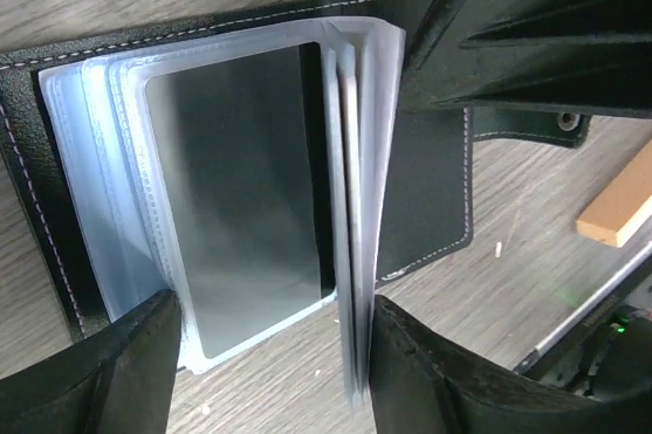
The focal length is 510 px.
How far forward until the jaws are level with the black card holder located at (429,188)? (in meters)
0.052

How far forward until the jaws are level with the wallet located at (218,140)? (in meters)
0.021

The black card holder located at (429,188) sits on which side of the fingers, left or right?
right

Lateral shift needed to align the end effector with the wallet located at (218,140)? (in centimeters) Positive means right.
-1.3

